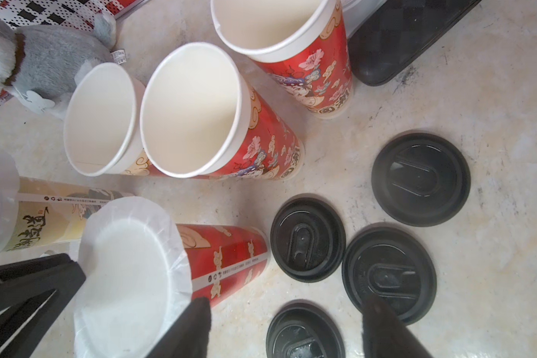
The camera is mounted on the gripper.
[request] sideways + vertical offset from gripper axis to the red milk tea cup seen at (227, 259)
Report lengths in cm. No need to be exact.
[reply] left: 5, down: 8
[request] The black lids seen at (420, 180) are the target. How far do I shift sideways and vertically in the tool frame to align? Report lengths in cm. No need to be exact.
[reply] right: 13, down: 3
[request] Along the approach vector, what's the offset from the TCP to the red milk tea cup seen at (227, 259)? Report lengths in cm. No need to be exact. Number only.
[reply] 11
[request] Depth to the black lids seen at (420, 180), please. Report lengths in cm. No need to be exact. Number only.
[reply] 25
